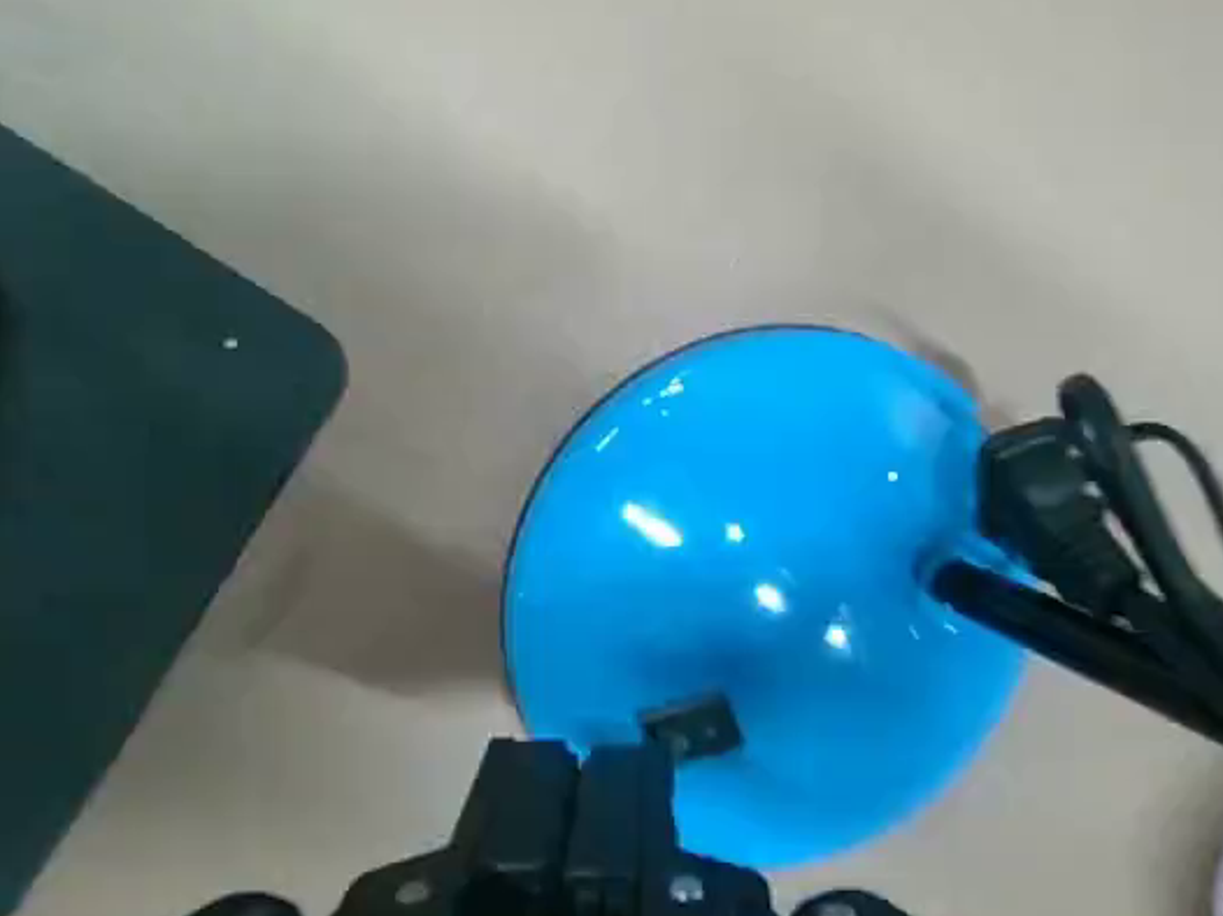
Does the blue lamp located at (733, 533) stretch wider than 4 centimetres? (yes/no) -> Yes
